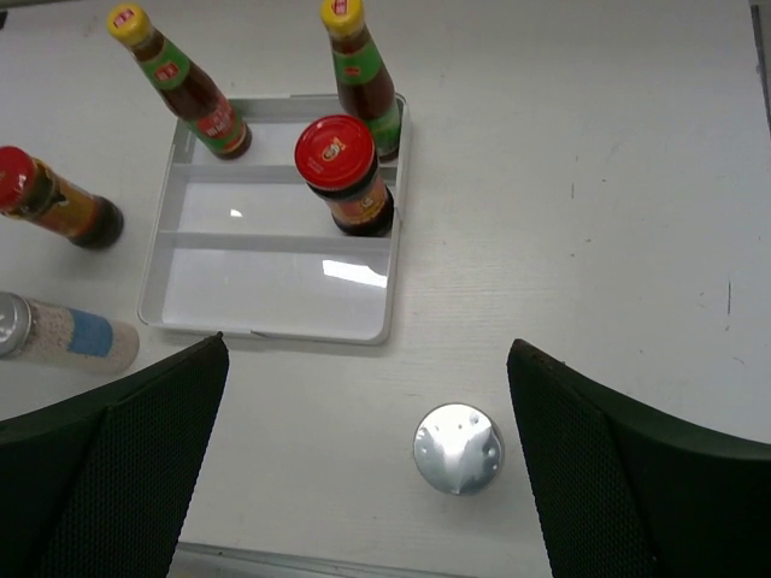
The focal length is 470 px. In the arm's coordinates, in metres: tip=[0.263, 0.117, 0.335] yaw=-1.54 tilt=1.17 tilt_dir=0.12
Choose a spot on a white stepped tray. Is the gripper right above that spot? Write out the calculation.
White stepped tray: at (253, 259)
Going straight down, the gripper lands at: (445, 403)
Gap right in the picture ~ -0.207 m
Gap up in the picture ~ 0.155 m
Picture right, in the arm's axes = (cos(yaw), sin(yaw)) = (cos(-1.54), sin(-1.54)) = (0.031, -1.000)
Picture up, in the arm's axes = (-sin(yaw), cos(yaw)) = (1.000, 0.031)
Move = gap right * picture right + gap up * picture up = -0.207 * (0.031, -1.000) + 0.155 * (1.000, 0.031) = (0.149, 0.212) m
Goal = tip + move = (0.263, 0.117) + (0.149, 0.212) = (0.412, 0.329) m
Distance to move = sqrt(0.149**2 + 0.212**2) = 0.259 m
Lined up (within 0.02 m)? 0.259 >= 0.02, so no
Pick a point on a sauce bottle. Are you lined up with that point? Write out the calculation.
Sauce bottle: at (186, 87)
Going straight down, the gripper lands at: (445, 403)
Gap right in the picture ~ -0.228 m
Gap up in the picture ~ 0.287 m
Picture right, in the arm's axes = (cos(yaw), sin(yaw)) = (cos(-1.54), sin(-1.54)) = (0.031, -1.000)
Picture up, in the arm's axes = (-sin(yaw), cos(yaw)) = (1.000, 0.031)
Move = gap right * picture right + gap up * picture up = -0.228 * (0.031, -1.000) + 0.287 * (1.000, 0.031) = (0.280, 0.237) m
Goal = tip + move = (0.263, 0.117) + (0.280, 0.237) = (0.543, 0.354) m
Distance to move = sqrt(0.280**2 + 0.237**2) = 0.367 m
Lined up (within 0.02 m)? 0.367 >= 0.02, so no
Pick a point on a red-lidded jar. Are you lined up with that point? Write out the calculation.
Red-lidded jar: at (335, 159)
Going straight down, the gripper lands at: (445, 403)
Gap right in the picture ~ -0.072 m
Gap up in the picture ~ 0.185 m
Picture right, in the arm's axes = (cos(yaw), sin(yaw)) = (cos(-1.54), sin(-1.54)) = (0.031, -1.000)
Picture up, in the arm's axes = (-sin(yaw), cos(yaw)) = (1.000, 0.031)
Move = gap right * picture right + gap up * picture up = -0.072 * (0.031, -1.000) + 0.185 * (1.000, 0.031) = (0.183, 0.078) m
Goal = tip + move = (0.263, 0.117) + (0.183, 0.078) = (0.446, 0.195) m
Distance to move = sqrt(0.183**2 + 0.078**2) = 0.199 m
Lined up (within 0.02 m)? 0.199 >= 0.02, so no
